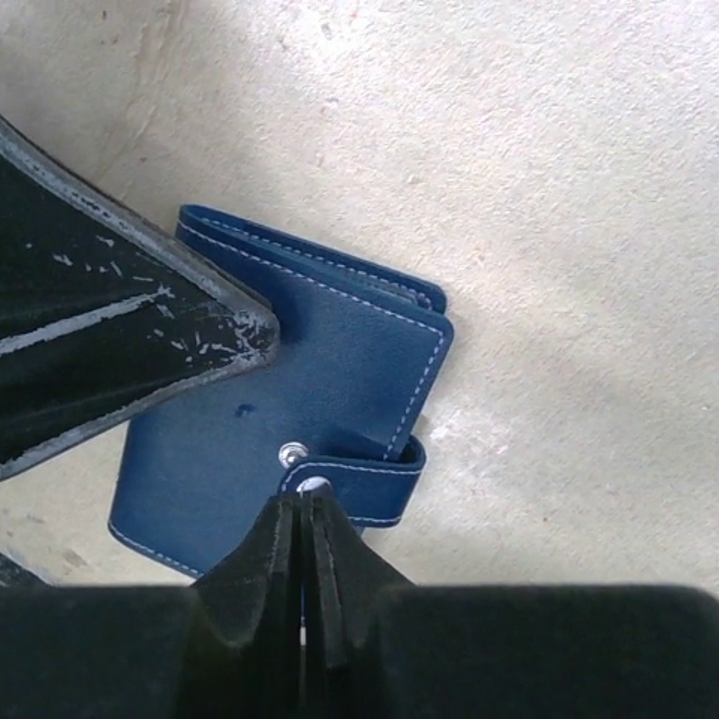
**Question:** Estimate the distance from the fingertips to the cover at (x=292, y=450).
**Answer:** 38 mm

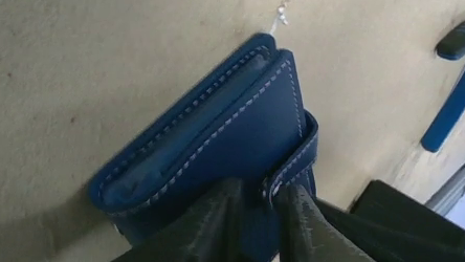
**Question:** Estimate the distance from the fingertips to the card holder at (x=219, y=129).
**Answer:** 26 mm

